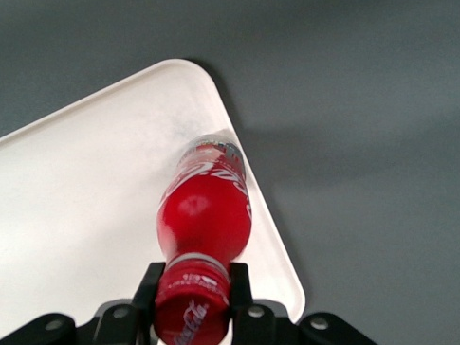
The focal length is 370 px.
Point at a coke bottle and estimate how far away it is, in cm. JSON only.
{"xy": [204, 206], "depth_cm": 17.7}
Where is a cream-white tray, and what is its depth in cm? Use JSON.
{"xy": [50, 215], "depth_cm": 34.3}
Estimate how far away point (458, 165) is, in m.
0.306
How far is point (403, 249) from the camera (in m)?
0.327
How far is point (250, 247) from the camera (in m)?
0.334
